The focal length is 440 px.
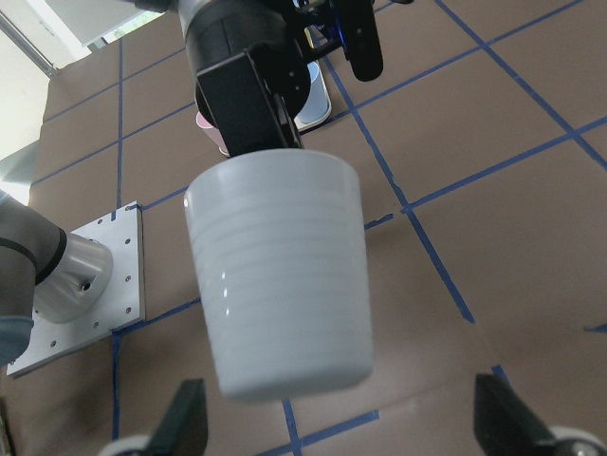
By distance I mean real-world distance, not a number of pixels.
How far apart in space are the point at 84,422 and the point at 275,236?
531 millimetres

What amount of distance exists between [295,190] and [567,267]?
0.390 meters

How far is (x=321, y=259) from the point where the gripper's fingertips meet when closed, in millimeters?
61

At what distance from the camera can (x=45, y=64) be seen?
102.1 centimetres

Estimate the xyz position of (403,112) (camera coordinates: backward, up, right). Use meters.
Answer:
(-0.626, 0.164, 0.139)

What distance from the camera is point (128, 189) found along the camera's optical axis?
747mm

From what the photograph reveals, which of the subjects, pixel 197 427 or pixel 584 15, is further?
pixel 584 15

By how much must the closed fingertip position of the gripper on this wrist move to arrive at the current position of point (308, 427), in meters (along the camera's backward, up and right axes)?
(-0.325, -0.161, -0.008)

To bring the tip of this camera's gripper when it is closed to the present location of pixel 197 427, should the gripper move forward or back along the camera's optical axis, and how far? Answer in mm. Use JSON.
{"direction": "back", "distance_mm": 26}

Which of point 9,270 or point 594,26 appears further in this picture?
point 594,26

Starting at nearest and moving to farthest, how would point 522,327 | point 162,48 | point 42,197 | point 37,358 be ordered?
point 522,327 < point 37,358 < point 42,197 < point 162,48

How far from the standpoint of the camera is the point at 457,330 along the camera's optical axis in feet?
1.566

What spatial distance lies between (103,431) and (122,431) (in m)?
0.029

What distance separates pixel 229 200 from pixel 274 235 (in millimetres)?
28

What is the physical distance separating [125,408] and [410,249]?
416mm

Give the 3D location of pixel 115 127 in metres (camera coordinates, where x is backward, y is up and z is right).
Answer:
(-0.833, 0.189, -0.359)

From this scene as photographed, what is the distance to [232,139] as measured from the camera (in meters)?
0.241

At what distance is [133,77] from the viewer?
886 millimetres

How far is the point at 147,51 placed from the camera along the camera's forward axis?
2.989ft

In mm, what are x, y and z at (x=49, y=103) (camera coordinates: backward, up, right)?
(-951, 270, -553)

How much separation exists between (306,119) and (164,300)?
0.337 m

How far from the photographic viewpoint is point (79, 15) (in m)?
1.080

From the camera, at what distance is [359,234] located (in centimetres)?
22.5

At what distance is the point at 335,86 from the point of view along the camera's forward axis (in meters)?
0.691

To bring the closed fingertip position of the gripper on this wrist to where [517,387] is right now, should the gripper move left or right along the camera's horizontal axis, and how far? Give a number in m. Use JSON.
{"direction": "right", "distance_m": 0.198}

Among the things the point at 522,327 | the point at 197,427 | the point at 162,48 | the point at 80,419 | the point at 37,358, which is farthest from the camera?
the point at 162,48

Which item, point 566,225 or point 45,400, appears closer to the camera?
point 566,225
